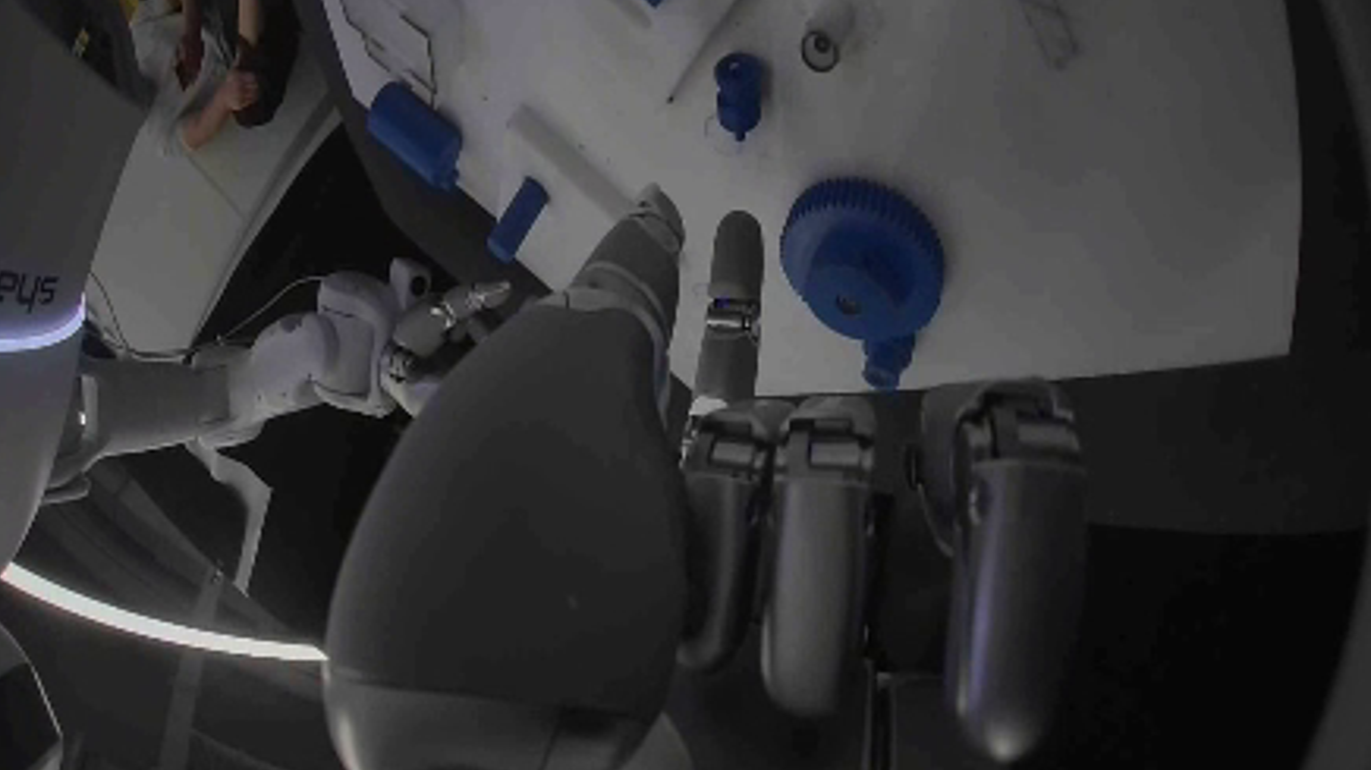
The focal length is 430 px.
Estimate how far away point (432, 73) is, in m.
0.172
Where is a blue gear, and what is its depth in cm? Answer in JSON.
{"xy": [860, 256], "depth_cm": 12.5}
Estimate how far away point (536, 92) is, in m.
0.179
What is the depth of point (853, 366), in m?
0.203
